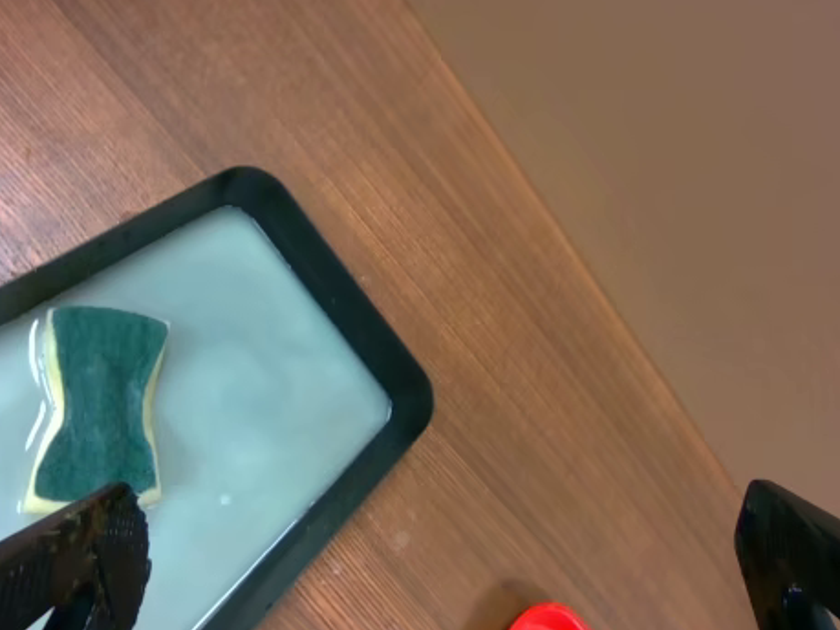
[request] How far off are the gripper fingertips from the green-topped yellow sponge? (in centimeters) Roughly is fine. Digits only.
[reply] 24
